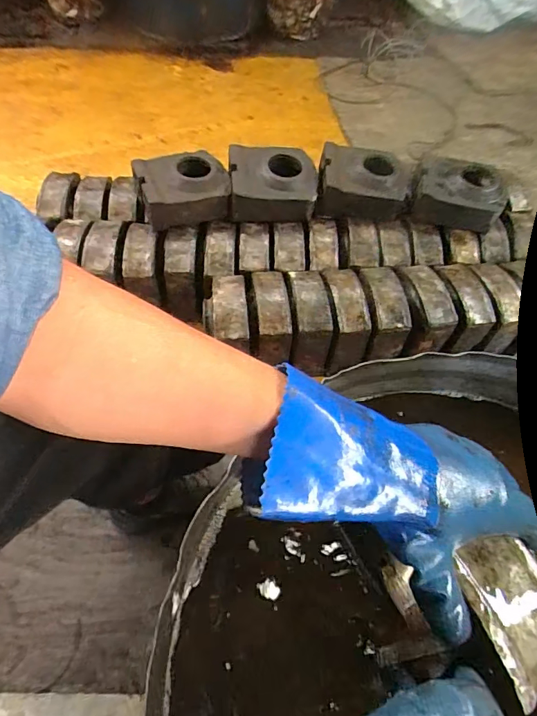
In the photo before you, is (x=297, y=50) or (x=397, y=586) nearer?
(x=397, y=586)

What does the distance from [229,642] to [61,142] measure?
5.263ft

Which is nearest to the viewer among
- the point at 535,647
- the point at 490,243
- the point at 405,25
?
the point at 535,647

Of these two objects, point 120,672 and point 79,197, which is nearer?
point 120,672

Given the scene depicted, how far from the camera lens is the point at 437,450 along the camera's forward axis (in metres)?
0.312

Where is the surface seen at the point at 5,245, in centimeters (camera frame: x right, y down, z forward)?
(-13.1, -5.6, 22.5)

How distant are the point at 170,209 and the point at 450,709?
911mm

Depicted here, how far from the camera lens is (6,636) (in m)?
0.674

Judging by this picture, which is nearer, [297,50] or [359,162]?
[359,162]

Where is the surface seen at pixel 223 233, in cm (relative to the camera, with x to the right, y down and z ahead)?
(-9.6, -26.8, 97.0)

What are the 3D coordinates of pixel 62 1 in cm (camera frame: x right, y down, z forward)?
(-88.3, -152.8, 193.2)

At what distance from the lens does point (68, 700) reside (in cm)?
62.5

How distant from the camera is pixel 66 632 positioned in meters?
0.679

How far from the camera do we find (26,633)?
2.222ft

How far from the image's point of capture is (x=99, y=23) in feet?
6.400

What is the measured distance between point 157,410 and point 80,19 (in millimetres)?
2385

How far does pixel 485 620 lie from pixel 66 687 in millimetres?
620

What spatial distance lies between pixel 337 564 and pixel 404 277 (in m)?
0.620

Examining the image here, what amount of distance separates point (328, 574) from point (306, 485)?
0.815 ft

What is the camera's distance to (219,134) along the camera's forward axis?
5.165 ft

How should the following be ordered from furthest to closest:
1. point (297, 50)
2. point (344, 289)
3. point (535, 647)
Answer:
point (297, 50), point (344, 289), point (535, 647)

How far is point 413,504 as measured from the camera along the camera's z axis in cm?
28.0

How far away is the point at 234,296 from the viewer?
0.851m
